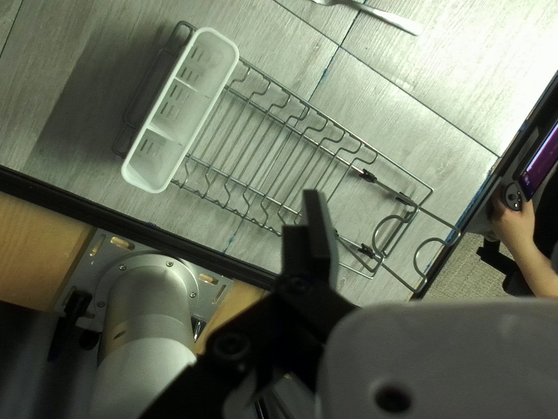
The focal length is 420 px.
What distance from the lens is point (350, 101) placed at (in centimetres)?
52.5

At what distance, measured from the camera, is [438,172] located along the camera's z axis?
59.6 cm

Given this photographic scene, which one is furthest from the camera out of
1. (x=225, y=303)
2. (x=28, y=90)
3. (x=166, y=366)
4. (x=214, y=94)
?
(x=225, y=303)

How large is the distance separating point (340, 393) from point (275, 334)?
33 mm

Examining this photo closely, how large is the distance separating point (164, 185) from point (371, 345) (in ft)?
1.126

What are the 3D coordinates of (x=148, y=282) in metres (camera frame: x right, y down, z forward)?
(-0.142, 0.079, 0.455)

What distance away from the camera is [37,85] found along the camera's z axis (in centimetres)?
42.5

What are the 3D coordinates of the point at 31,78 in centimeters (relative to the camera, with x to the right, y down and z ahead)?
(-25.2, -13.3, 42.1)

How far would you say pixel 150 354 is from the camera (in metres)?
0.359

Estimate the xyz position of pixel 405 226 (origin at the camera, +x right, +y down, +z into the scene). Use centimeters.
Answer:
(18.2, 2.5, 60.5)

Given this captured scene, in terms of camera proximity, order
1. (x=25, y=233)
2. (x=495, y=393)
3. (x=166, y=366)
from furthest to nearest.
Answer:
(x=25, y=233), (x=166, y=366), (x=495, y=393)

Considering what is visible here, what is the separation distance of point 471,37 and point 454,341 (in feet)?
1.872

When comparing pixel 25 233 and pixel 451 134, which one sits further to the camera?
pixel 451 134

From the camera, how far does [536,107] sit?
0.594 metres

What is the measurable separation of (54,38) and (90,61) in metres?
0.037

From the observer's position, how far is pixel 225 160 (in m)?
0.505

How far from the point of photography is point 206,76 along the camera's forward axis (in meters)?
0.396

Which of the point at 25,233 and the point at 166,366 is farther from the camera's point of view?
the point at 25,233

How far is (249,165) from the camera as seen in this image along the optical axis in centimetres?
51.5

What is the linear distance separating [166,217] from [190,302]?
118 mm

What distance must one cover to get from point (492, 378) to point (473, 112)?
0.585 meters

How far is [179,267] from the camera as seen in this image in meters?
0.511

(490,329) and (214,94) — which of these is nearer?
(490,329)
